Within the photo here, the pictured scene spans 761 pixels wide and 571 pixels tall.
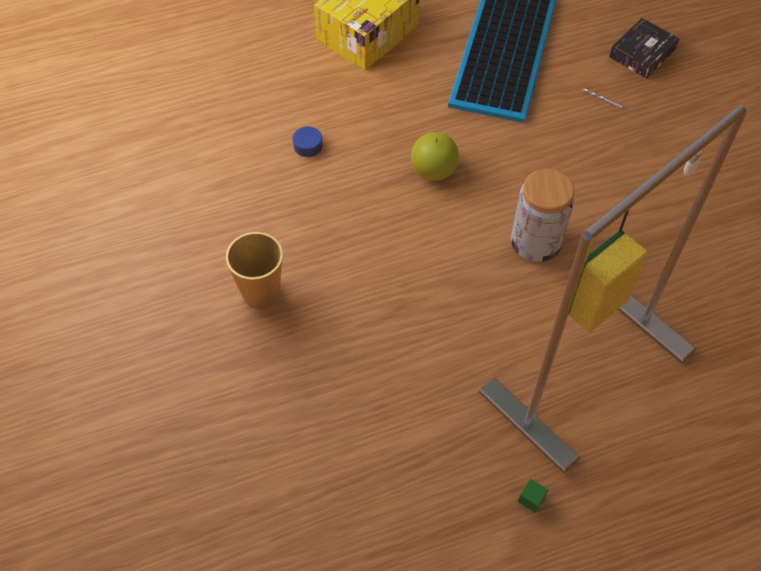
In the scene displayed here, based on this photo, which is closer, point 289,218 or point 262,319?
point 262,319

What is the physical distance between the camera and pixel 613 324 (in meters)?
1.440

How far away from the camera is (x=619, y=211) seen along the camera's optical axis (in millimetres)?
980

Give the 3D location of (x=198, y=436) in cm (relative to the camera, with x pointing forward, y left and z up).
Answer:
(134.4, 24.6, -20.4)

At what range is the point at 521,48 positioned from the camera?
5.601 ft

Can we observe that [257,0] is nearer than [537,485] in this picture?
No

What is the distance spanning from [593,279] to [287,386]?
52.8 cm

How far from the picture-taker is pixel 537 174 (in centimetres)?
141.2

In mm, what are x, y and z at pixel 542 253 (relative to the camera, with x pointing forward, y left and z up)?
(1469, -239, 48)

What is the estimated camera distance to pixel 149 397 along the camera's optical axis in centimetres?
137.5

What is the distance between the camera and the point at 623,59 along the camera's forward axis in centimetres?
170.0

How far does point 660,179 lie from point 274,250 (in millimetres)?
596

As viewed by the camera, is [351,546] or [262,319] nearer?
[351,546]

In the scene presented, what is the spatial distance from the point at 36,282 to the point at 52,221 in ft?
0.364

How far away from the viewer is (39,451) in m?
1.332

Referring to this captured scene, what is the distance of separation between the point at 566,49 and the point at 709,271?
0.487 meters

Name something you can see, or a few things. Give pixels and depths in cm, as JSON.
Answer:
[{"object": "jar", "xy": [542, 215], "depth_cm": 139.5}, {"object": "cylinder", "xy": [308, 141], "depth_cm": 158.9}]

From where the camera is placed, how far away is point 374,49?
1684 millimetres
